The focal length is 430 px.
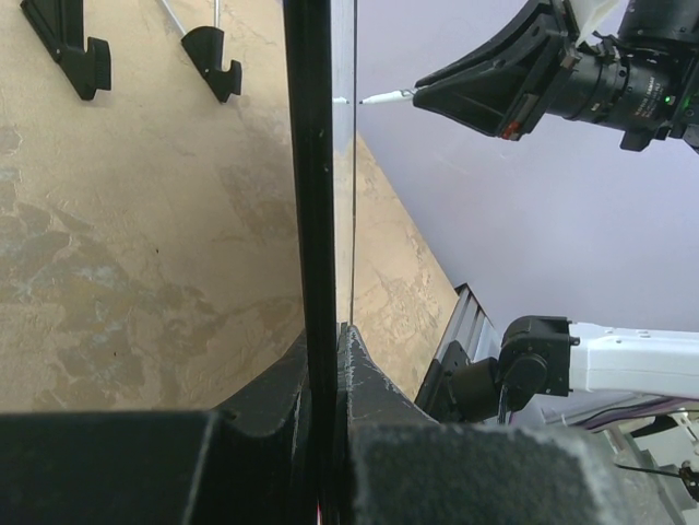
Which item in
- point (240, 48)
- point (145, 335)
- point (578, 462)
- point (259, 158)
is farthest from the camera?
point (240, 48)

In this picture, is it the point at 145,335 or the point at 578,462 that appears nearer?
the point at 578,462

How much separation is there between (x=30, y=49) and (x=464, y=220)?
60.9 centimetres

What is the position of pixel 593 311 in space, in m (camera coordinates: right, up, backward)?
(0.394, -0.075, -0.703)

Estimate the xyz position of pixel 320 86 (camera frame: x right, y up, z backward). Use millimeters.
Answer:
(-6, 27, -65)

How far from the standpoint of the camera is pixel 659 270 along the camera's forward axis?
2.131 ft

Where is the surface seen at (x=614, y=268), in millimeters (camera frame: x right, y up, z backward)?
(410, -4, -671)

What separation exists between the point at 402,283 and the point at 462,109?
25.4 centimetres

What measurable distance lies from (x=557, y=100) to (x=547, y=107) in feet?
0.037

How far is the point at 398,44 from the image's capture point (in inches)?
26.81

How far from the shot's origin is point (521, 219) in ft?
2.292

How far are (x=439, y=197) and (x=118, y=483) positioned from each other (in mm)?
732

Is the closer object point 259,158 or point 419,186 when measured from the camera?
point 259,158

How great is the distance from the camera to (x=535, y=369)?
1.380 feet

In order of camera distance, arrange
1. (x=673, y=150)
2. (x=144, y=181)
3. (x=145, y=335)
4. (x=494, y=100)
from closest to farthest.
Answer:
1. (x=145, y=335)
2. (x=144, y=181)
3. (x=494, y=100)
4. (x=673, y=150)

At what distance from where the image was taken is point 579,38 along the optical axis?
0.306 m

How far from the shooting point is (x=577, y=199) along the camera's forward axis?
66.0 cm

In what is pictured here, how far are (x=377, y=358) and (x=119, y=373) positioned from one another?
0.849 ft

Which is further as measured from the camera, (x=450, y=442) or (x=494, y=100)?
(x=494, y=100)

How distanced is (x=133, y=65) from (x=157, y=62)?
0.031m

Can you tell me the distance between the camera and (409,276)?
59.8 cm

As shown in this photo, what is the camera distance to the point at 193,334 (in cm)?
27.4

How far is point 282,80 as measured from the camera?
56.5cm
